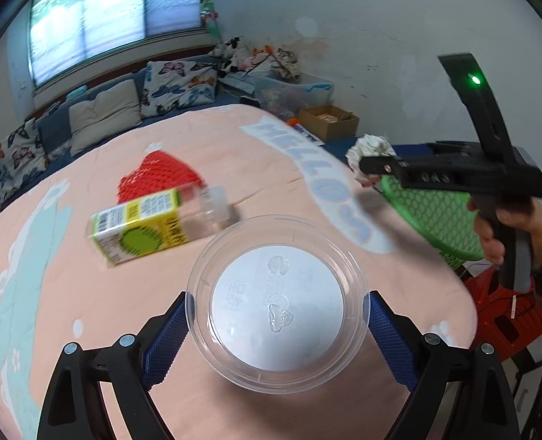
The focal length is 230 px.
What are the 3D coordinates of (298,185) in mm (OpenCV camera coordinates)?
(39, -50, 318)

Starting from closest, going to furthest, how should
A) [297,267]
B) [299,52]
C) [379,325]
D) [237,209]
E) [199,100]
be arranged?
1. [379,325]
2. [297,267]
3. [237,209]
4. [299,52]
5. [199,100]

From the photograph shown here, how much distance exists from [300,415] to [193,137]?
1.544ft

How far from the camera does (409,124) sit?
0.844 metres

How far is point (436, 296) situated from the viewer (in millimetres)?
199

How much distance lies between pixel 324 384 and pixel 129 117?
178.8cm

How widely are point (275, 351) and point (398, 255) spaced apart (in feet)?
0.699

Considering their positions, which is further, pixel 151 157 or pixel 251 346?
pixel 151 157

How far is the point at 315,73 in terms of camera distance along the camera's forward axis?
3.767 ft

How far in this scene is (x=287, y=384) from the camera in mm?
88

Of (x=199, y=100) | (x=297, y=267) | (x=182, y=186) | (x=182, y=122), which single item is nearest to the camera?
(x=297, y=267)

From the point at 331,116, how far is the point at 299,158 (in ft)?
3.206

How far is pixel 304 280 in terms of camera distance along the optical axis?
0.110m

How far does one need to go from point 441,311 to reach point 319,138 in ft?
3.240

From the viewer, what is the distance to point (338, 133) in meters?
1.042

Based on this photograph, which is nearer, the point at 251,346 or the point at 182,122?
the point at 251,346

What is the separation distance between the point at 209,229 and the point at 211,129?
0.290 m

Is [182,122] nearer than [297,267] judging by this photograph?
No

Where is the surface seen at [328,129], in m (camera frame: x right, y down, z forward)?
(0.271, -0.435, 0.991)

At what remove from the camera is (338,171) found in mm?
352

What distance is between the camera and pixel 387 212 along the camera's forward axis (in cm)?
29.2

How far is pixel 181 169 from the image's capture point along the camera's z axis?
29.4 cm

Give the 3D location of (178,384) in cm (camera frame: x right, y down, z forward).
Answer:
(-7.8, 13.5, 13.9)
